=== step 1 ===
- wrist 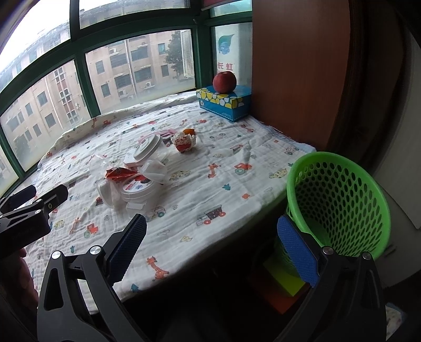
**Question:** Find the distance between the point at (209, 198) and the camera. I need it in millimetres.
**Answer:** About 314 mm.

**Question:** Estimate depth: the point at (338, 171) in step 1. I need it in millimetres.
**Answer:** About 313 mm.

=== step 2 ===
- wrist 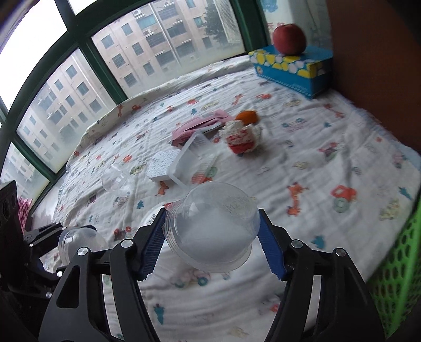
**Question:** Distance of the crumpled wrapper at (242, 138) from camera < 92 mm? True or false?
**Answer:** False.

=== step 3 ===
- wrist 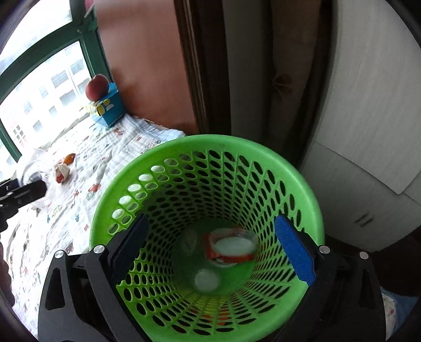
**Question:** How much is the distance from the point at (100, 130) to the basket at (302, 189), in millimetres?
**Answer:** About 551 mm.

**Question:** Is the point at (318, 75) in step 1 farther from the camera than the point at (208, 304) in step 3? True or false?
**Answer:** True.

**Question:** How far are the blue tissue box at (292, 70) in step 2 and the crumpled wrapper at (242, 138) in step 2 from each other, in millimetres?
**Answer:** About 222 mm.

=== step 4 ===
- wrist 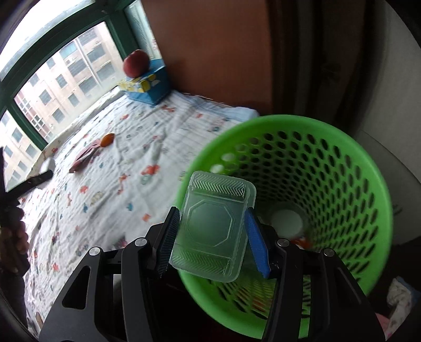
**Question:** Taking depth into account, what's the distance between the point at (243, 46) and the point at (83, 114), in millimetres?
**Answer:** About 742 mm.

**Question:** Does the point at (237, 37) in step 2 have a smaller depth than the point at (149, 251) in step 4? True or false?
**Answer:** False.

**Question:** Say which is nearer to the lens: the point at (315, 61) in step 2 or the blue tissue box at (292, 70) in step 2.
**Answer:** The point at (315, 61) in step 2.

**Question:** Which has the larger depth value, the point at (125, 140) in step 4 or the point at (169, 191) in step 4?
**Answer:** The point at (125, 140) in step 4.

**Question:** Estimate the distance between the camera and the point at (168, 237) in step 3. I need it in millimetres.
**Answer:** About 317 mm.

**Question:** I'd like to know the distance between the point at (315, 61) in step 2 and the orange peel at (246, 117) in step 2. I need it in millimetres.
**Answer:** About 203 mm.

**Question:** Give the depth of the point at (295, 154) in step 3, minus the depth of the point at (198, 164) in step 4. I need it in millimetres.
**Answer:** 400 mm.

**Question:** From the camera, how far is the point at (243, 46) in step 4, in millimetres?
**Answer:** About 190 mm.

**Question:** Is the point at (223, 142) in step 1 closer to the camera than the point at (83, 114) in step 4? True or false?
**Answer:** True.

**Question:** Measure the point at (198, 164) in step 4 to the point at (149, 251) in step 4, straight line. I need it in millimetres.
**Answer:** About 126 mm.

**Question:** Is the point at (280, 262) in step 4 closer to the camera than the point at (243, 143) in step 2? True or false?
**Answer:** True.

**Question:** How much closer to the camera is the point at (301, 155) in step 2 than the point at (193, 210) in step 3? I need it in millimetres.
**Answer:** 127 mm.

